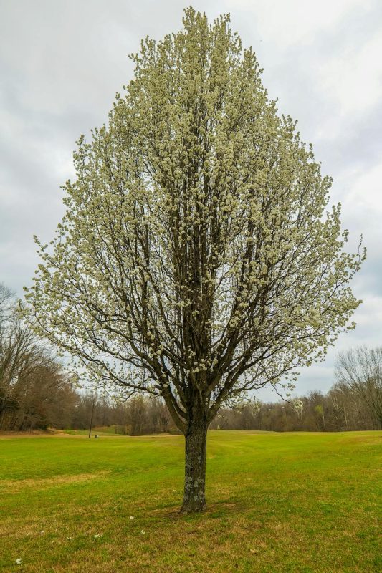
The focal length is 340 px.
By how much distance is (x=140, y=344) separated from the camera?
12.0 m

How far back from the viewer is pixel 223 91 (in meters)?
12.9

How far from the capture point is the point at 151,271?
1123 cm

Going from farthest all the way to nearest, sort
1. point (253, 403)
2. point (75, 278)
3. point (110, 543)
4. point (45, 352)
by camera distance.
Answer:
point (45, 352)
point (253, 403)
point (75, 278)
point (110, 543)

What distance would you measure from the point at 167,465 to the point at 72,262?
81.2 feet

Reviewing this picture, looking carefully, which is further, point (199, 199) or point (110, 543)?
point (199, 199)

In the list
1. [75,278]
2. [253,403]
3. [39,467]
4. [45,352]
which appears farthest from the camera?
[45,352]

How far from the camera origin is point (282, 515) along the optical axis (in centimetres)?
1165

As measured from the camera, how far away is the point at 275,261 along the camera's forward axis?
1052 cm

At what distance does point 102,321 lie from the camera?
36.1 feet

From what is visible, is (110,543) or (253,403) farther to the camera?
(253,403)

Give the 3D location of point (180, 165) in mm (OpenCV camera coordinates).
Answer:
(-373, -4192, 11922)

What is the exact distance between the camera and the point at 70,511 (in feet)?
47.0

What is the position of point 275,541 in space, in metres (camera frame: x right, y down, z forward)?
(2.18, 6.60, 8.87)

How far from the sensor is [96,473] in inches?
1067

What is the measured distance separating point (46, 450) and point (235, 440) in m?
27.1

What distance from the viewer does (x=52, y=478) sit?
2514 cm

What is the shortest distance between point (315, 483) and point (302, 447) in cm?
2001

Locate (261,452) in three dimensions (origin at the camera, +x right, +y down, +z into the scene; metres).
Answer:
(7.25, 17.12, 35.44)

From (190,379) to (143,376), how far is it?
1916 mm

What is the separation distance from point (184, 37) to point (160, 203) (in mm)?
7652

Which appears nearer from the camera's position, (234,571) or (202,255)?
(234,571)

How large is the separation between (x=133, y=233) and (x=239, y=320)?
448cm
